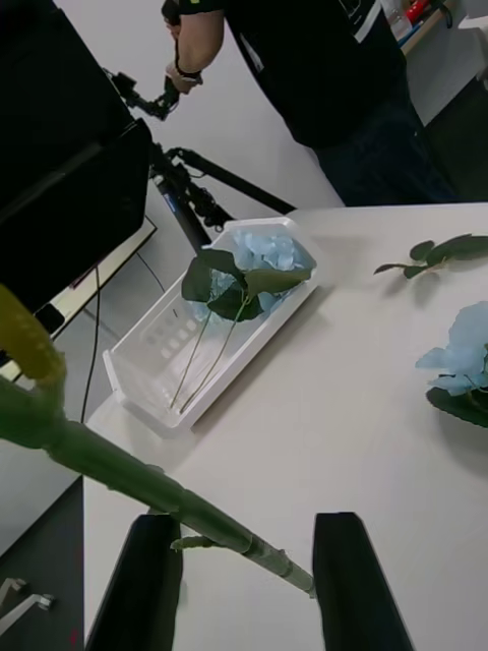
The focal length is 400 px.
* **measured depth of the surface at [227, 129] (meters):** 2.13
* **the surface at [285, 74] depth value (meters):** 0.93
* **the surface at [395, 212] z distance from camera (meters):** 0.64
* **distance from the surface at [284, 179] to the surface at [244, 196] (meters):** 0.27
